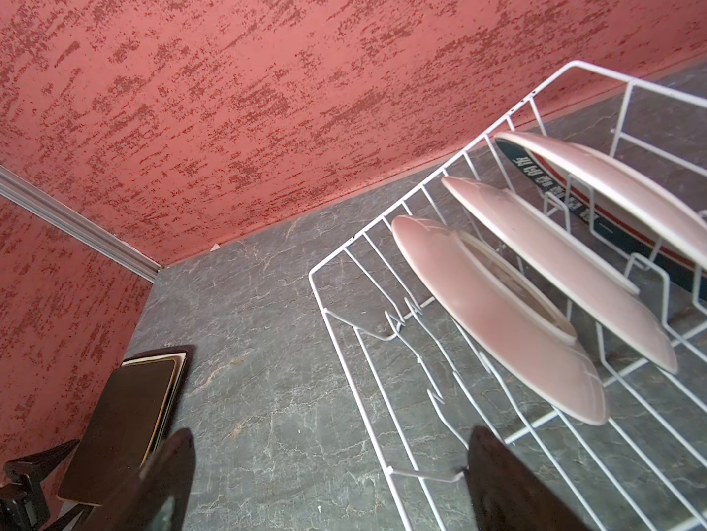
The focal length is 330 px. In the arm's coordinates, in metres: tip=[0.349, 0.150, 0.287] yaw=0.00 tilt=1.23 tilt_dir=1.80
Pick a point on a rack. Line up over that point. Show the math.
Rack: at (677, 478)
Spot straight below the gripper: (505, 517)
Gap right in the picture ≈ 0.119 m
Gap up in the picture ≈ 0.015 m
Picture right, in the arm's axes = (cos(yaw), sin(yaw)) = (cos(0.00), sin(0.00)) = (1.000, 0.000)
Picture up, in the arm's axes = (-sin(yaw), cos(yaw)) = (0.000, 1.000)
Move = gap right · picture right + gap up · picture up = 0.119 · (1.000, 0.000) + 0.015 · (0.000, 1.000) = (0.119, 0.015) m
New position = tip + move = (0.349, 0.150) + (0.119, 0.015) = (0.468, 0.165) m
Distance to move = √(0.119² + 0.015²) = 0.120 m
Already lined up (within 0.02 m)? 0.120 ≥ 0.02, so no
